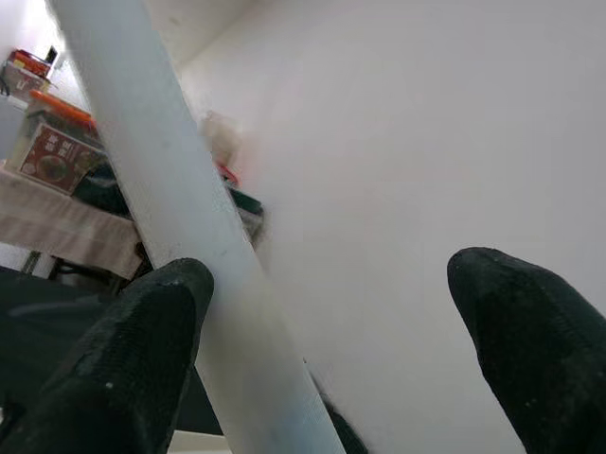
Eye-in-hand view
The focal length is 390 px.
Question: Which of these two is further from the camera: point (264, 353), point (559, 379)?
1) point (559, 379)
2) point (264, 353)
Answer: 2

Question: Range to point (176, 198)?
1) 18.9in
2) 6.9in
3) 11.5in
4) 4.2in
Answer: 4

Question: Measure the straight-line distance from point (171, 345) to point (183, 331). In inches, please.
Answer: 0.2in

Question: Please give distance of point (176, 198) from point (559, 379).
1) 3.7in
2) 7.9in
Answer: 1

Question: Distance, point (264, 353) to point (146, 165)?
1) 2.4in
2) 3.9in
3) 0.9in
4) 1.5in
Answer: 1

Question: What's the camera's distance to point (146, 165)?
1) 2.0in
2) 8.9in
3) 4.2in
4) 1.0in
Answer: 3

Question: Guess how far point (171, 345) is from the lens.
1) 4.5in
2) 2.8in
3) 7.2in
Answer: 2

